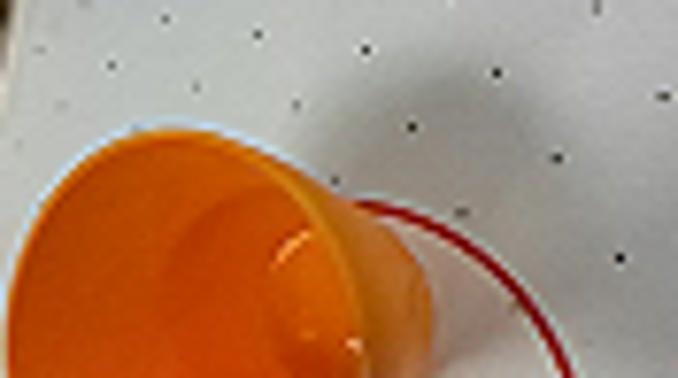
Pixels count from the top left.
### Nearer to camera: the spot at pixel <327, 165>, or the spot at pixel <573, 104>?
The spot at pixel <573, 104>

### Quick one: depth of the spot at pixel <543, 173>? Write numbers in words.
Sixteen centimetres

### Is the orange bowl seen at <219, 335> out past 29 centimetres from the camera?
No

### Tell me the distance from the viewpoint to the spot at pixel <312, 73>. Write numbers in words.
Nineteen centimetres

### Depth to the spot at pixel <134, 81>, please. Write numbers in words.
Twenty-two centimetres

### how much further back is the spot at pixel <219, 119> compared to the spot at pixel <627, 119>
Write numbers in words.
Five centimetres

